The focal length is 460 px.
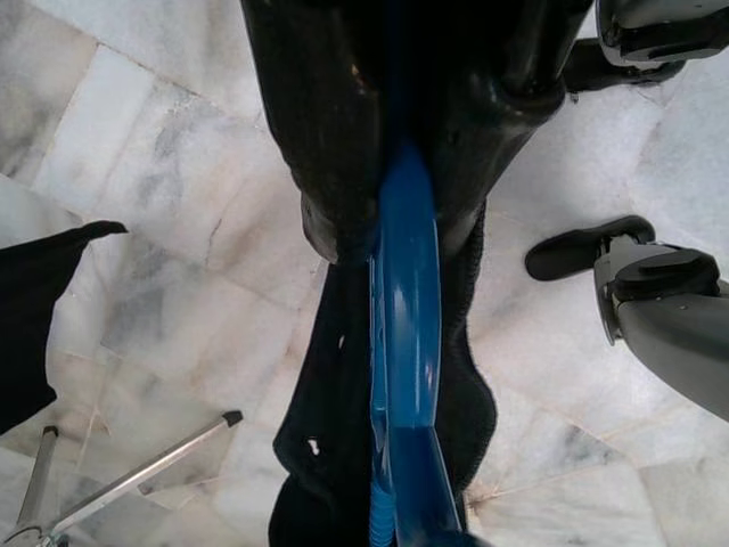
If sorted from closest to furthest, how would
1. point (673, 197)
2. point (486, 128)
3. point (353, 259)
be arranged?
point (486, 128) → point (353, 259) → point (673, 197)

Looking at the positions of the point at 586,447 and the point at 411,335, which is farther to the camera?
the point at 586,447

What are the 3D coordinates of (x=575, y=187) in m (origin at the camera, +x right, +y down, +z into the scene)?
(0.293, -0.112, 0.645)

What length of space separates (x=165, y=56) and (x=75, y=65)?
0.460ft

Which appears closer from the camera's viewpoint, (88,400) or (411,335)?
(411,335)

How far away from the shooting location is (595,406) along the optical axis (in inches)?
31.07

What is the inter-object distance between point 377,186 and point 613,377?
2.871 ft

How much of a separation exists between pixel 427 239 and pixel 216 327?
0.801 meters

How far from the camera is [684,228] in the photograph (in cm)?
65.0

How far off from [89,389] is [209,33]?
0.648 metres

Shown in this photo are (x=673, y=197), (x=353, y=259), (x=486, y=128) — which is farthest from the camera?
(x=673, y=197)

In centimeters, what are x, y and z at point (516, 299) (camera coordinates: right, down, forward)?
(25.8, 5.3, 79.3)

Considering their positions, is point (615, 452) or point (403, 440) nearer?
point (403, 440)

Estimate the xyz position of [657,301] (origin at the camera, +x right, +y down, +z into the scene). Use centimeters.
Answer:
(19.6, 2.2, 30.9)

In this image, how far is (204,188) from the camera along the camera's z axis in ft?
2.559

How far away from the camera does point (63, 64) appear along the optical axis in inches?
27.62

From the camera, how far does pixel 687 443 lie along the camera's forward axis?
79.6 cm

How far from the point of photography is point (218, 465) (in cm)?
83.2

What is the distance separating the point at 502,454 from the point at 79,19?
3.129ft

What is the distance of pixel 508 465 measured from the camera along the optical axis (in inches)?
30.11

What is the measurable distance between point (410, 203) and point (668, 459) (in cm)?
95.0

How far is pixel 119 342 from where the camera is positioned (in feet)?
2.687

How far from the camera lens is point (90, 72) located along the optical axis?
70.8 cm
